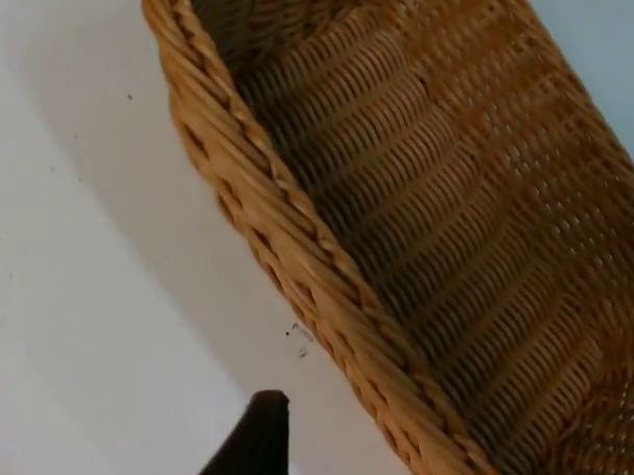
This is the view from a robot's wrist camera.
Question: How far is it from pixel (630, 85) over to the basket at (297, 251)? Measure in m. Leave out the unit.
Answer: 0.385

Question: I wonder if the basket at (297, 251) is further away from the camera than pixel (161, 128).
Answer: No

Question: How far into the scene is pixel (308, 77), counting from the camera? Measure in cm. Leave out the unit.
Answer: 30.3

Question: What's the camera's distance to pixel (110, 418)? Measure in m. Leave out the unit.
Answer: 0.223

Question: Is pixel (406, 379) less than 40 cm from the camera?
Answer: Yes

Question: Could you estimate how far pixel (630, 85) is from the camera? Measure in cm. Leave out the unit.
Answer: 48.1

